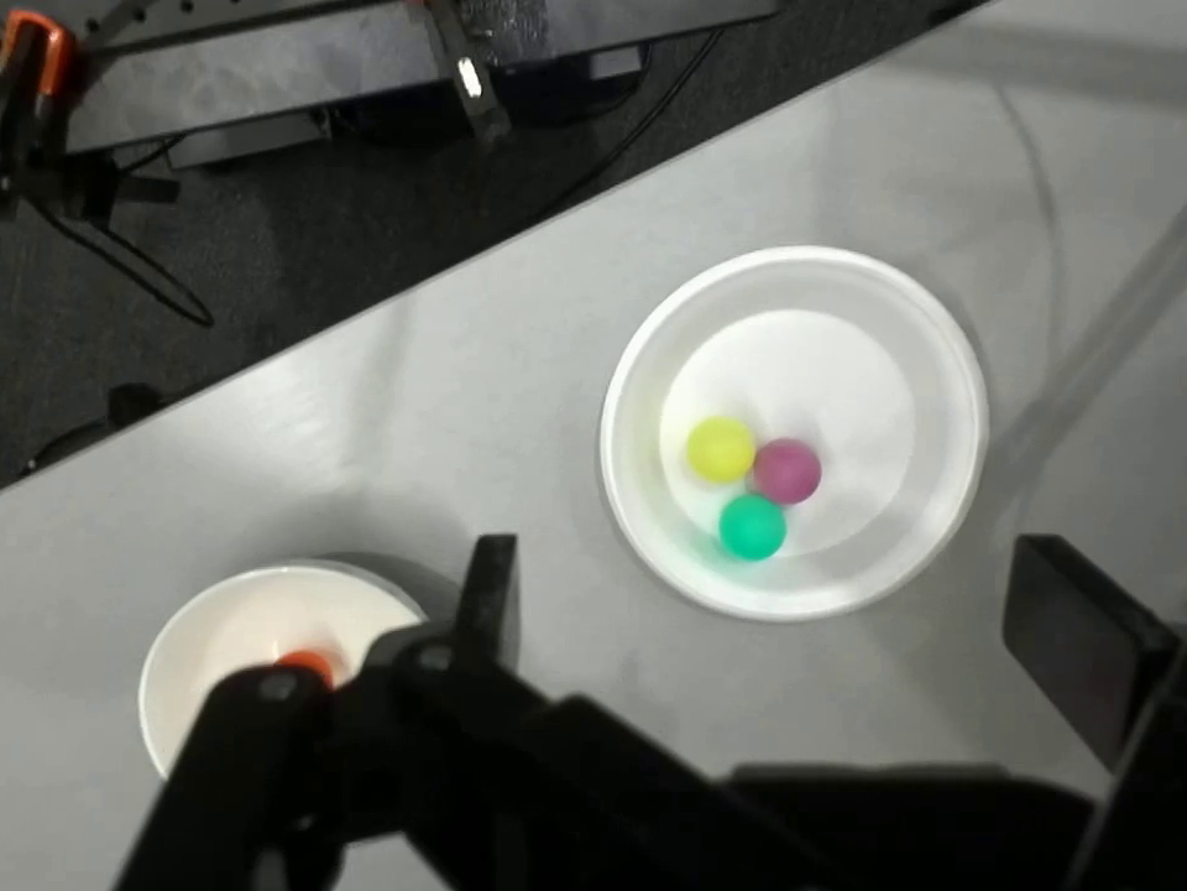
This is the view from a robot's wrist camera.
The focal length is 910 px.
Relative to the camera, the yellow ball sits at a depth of 51.5 cm.
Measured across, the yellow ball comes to 3.8 cm.
